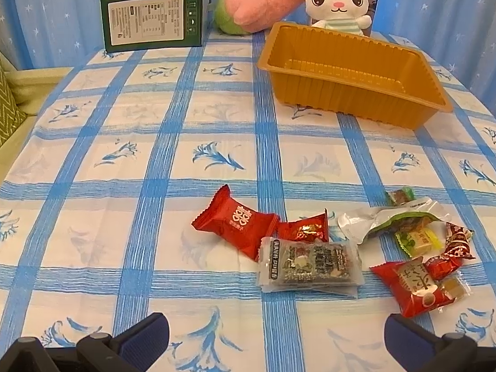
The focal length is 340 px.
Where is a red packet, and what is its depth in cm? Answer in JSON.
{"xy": [237, 224], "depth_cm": 27.7}
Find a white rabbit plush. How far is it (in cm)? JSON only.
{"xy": [336, 5], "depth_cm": 50.8}
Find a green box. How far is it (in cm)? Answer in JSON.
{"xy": [150, 11], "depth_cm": 49.1}
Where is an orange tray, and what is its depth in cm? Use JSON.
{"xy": [314, 57], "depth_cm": 53.0}
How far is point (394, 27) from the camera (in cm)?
77.6
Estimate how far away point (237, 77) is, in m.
0.487
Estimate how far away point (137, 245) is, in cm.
28.1
